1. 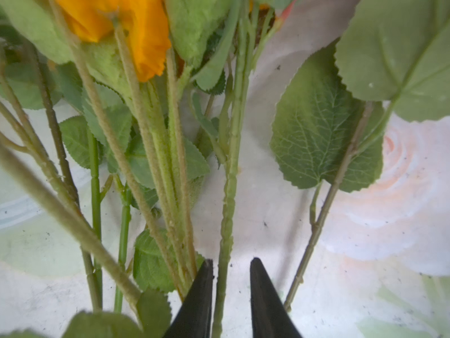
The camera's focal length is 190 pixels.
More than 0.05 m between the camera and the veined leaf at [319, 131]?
Yes
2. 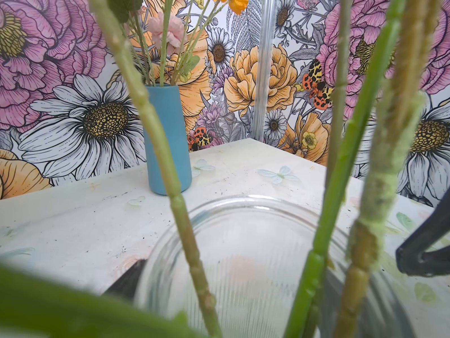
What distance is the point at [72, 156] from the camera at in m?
0.483 m
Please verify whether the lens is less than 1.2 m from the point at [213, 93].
Yes
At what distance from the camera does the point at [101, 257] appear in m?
0.296 m
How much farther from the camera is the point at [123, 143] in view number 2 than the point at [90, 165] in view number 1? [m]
0.403 m
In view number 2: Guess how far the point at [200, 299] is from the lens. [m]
0.063 m
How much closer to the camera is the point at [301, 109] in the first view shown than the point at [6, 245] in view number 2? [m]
0.212 m
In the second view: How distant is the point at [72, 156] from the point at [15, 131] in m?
0.105 m
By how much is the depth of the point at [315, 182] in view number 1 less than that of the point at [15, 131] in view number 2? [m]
0.302 m
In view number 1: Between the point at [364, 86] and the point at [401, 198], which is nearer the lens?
The point at [364, 86]
